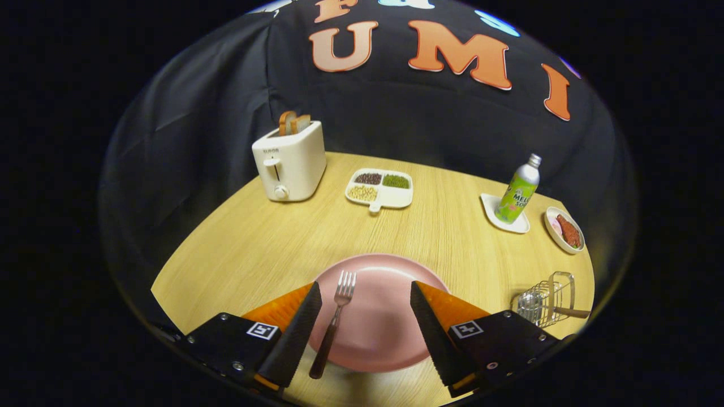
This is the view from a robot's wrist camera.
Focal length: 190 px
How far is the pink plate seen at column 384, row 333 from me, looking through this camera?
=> 19.8 cm.
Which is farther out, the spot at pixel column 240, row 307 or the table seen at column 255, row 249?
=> The table seen at column 255, row 249.
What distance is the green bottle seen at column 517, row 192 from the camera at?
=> 30.4 cm.
